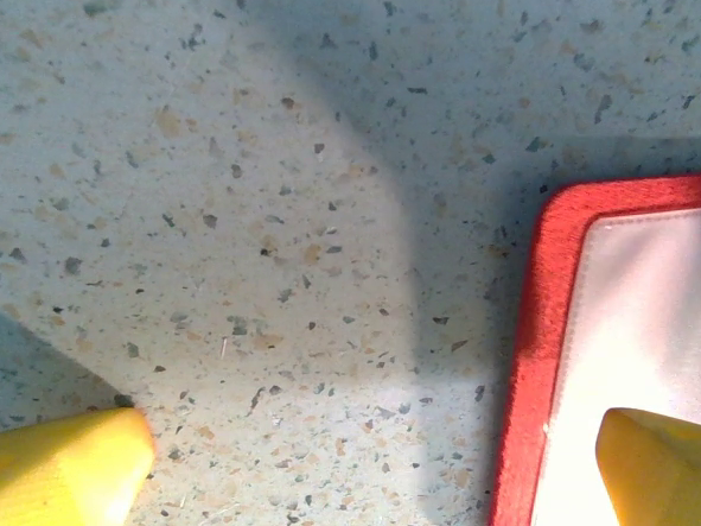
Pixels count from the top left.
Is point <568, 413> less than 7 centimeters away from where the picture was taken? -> no
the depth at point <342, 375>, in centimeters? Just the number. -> 9
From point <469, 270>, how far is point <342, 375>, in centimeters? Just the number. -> 3
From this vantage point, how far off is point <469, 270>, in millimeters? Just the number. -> 90
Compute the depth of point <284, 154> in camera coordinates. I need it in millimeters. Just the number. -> 77
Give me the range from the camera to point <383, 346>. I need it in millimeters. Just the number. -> 93
